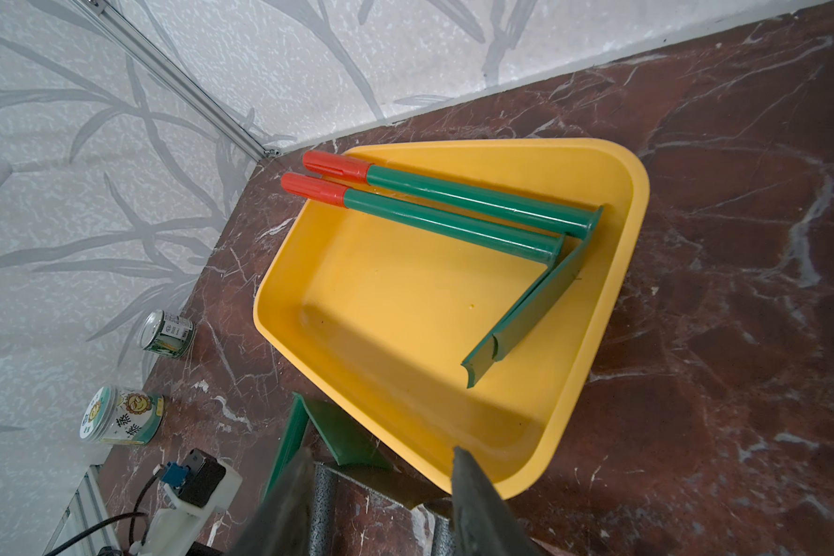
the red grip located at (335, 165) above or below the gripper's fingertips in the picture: Above
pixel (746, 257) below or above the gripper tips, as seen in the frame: Above
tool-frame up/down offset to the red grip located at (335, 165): Up by 0.03 metres
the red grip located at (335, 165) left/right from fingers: Left by 0.06 metres
